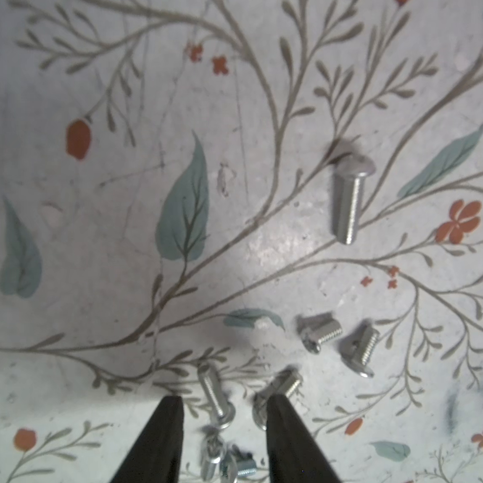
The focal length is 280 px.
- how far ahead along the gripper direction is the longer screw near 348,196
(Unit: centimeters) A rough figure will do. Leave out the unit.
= 2
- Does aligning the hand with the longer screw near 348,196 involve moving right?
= Yes
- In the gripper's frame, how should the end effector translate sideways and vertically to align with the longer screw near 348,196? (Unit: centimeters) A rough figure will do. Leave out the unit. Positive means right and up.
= (3, 6)
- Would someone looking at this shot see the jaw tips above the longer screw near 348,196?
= No
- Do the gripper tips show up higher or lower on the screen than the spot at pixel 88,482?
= Higher
